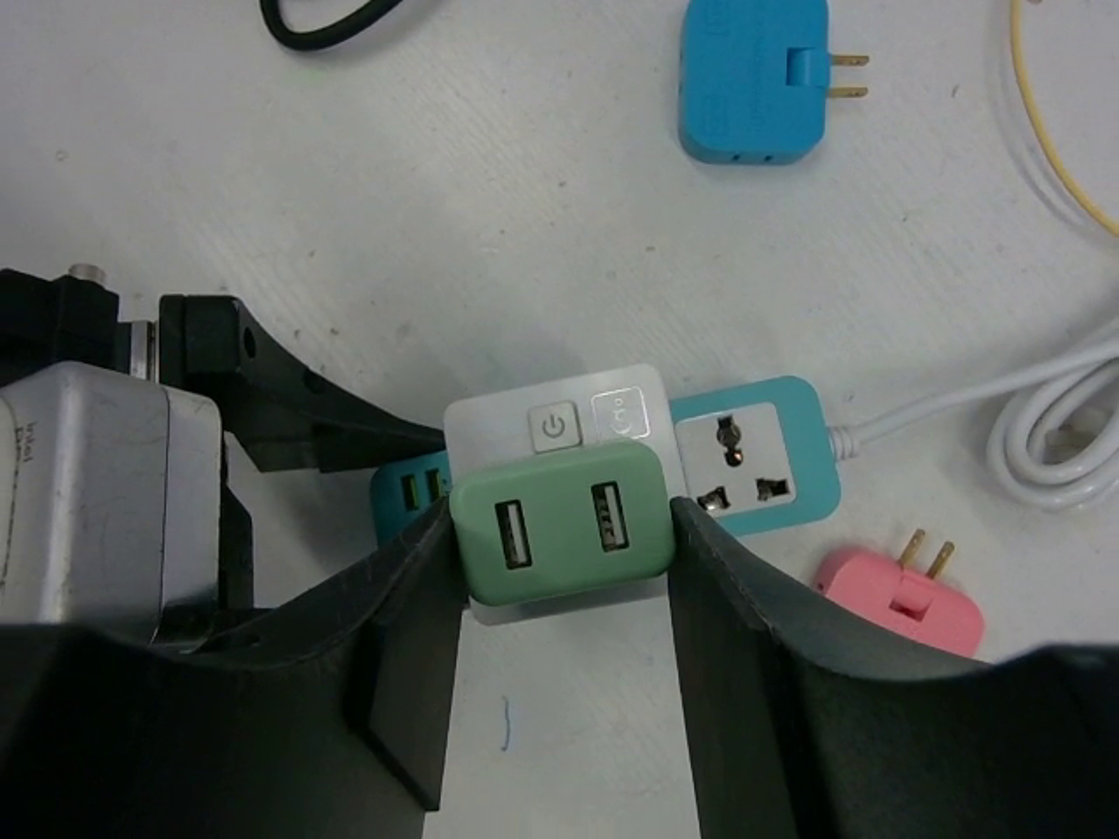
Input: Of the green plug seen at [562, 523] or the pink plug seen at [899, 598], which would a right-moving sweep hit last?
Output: The pink plug
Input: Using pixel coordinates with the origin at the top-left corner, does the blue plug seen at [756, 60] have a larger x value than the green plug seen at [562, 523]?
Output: Yes
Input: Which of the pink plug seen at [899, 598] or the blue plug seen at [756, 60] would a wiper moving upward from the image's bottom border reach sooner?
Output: The pink plug
